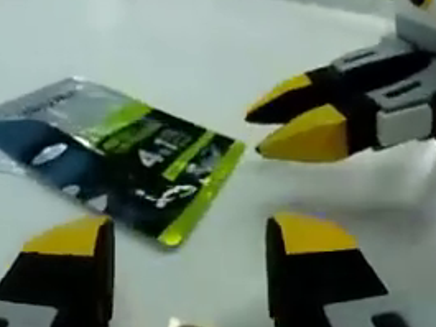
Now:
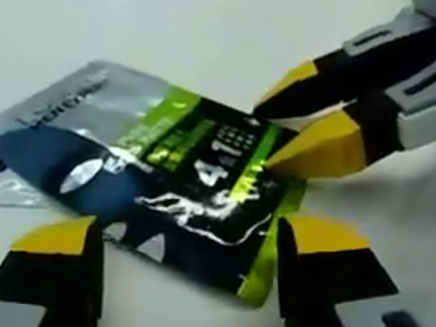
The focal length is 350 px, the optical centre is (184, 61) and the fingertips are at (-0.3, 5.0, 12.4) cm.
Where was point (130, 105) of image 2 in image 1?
[96, 110]
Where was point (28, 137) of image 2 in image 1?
[12, 125]
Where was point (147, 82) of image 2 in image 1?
[111, 96]
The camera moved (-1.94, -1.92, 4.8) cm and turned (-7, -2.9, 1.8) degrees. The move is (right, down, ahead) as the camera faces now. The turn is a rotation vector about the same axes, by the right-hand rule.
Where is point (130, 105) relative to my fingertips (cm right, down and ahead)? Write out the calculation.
In image 1: (96, 110)
Lens distortion: small
With the camera's turn undone = (96, 110) rotated by (7, 2.9, -1.8) degrees = (116, 69)
Shift in y = 69 − 105 = -36 px
Pixels from centre = 69 − 61 = 8 px
Depth = (focal length × move down − pixels from centre × move ahead) / shift = (350 × (-1.92) − 8 × 4.8) / (-36) = (-672 − 38.4) / (-36) = -710.4 / (-36) = 19.7 cm
Right of the camera = (x − centre x) × depth / focal length = (130 − 184) × 19.7 / 350 = -3.0 cm
Down from the camera = (y − centre y) × depth / focal length = (105 − 61) × 19.7 / 350 = 2.5 cm
Offset = (right, down, depth) − fingertips = (-3.0, 2.5, 19.7) − (-0.3, 5.0, 12.4) = (-2.7, -2.5, 7.3) cm
Between the fingers? no
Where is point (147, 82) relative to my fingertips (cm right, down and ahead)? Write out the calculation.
In image 1: (111, 96)
Lens distortion: small
With the camera's turn undone = (111, 96) rotated by (7, 2.9, -1.8) degrees = (130, 55)
Shift in y = 55 − 82 = -27 px
Pixels from centre = 55 − 61 = -6 px
Depth = (focal length × move down − pixels from centre × move ahead) / shift = (350 × (-1.92) − (-6) × 4.8) / (-27) = (-672 − (-28.8)) / (-27) = -643.2 / (-27) = 23.8 cm
Right of the camera = (x − centre x) × depth / focal length = (147 − 184) × 23.8 / 350 = -2.5 cm
Down from the camera = (y − centre y) × depth / focal length = (82 − 61) × 23.8 / 350 = 1.4 cm
Offset = (right, down, depth) − fingertips = (-2.5, 1.4, 23.8) − (-0.3, 5.0, 12.4) = (-2.2, -3.6, 11.4) cm
Between the fingers? no
